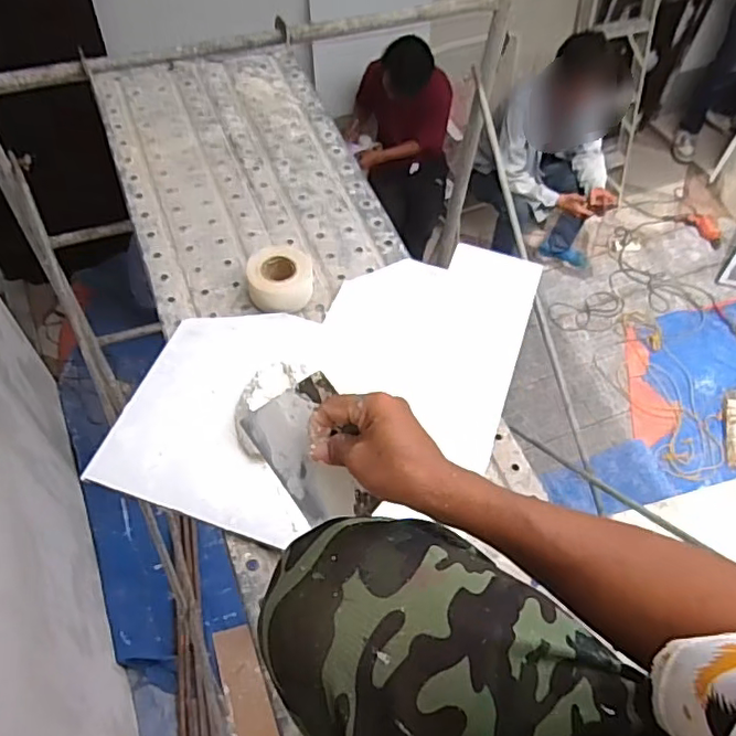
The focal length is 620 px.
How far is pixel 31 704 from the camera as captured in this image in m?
1.316

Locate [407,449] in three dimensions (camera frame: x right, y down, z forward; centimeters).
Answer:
(3.0, 6.4, 46.9)

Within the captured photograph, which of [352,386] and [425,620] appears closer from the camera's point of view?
[425,620]

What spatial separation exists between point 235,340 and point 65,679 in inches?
51.93

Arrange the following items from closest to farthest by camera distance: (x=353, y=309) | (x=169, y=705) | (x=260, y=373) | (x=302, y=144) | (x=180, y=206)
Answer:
(x=260, y=373) < (x=353, y=309) < (x=180, y=206) < (x=302, y=144) < (x=169, y=705)

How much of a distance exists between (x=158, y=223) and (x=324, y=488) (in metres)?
0.813

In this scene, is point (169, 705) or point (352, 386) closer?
point (352, 386)

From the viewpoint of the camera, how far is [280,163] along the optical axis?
1328 millimetres

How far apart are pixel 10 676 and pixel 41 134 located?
4.391 feet

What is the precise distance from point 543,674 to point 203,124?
4.446 ft

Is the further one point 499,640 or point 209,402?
point 209,402

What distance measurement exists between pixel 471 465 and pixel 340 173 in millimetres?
710

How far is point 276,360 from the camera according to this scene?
0.940 m

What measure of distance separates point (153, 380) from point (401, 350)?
14.96 inches

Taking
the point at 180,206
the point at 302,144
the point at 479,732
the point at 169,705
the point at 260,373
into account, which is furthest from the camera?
the point at 169,705

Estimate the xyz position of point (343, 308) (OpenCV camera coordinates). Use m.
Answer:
(-0.041, -0.093, 1.046)

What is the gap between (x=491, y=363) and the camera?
0.979 meters

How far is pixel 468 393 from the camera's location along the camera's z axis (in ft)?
3.085

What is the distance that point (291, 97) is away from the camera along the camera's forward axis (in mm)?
1481

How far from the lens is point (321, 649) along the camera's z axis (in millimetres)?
290

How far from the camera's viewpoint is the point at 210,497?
2.650 feet

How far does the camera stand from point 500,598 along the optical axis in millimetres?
341

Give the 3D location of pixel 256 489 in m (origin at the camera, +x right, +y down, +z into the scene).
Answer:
(-0.151, 0.165, 0.816)
